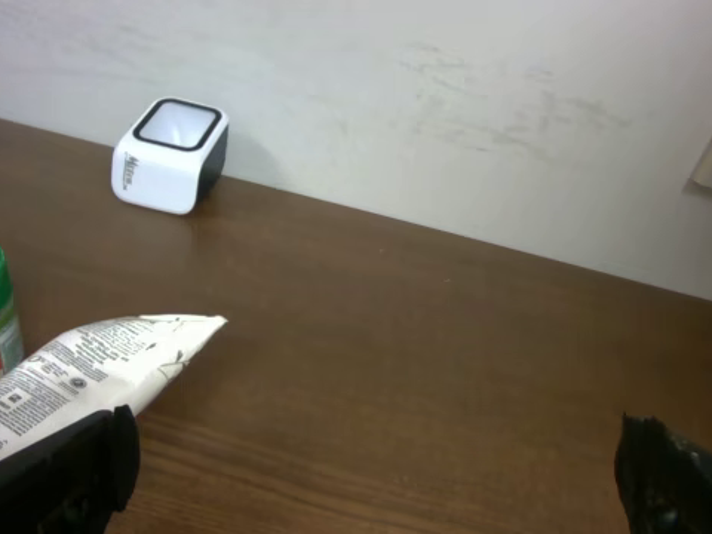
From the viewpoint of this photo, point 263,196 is 60.3 centimetres away.
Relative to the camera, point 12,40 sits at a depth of 58.9 centimetres.
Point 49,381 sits 24.7 centimetres from the camera.
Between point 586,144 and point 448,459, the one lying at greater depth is point 586,144.
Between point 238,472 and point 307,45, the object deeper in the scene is point 307,45.
